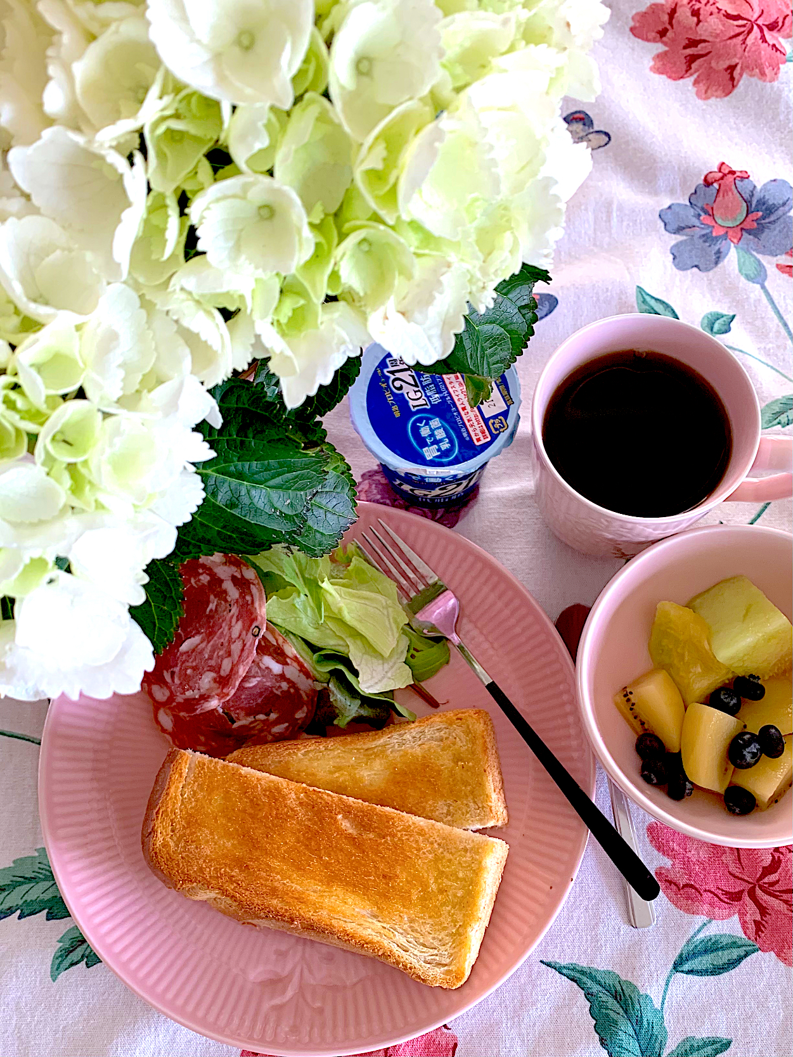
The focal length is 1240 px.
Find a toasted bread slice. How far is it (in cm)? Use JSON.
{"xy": [322, 864], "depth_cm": 50.4}
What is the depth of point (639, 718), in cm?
51.1
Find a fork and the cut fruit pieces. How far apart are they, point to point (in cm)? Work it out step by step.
Fork: pixel (443, 623), depth ≈ 53.8 cm
Cut fruit pieces: pixel (686, 651), depth ≈ 51.0 cm
Difference in the image plane ≈ 9.9 cm
Depth difference = 53.8 - 51.0 = 2.8 cm
Distance = √(difference in the image plane² + depth difference²) = √(9.9² + 2.8²) = 10.3 cm
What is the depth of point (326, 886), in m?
0.50
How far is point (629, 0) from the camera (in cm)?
60.4
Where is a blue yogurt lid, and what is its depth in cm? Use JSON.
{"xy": [430, 417], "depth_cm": 52.4}
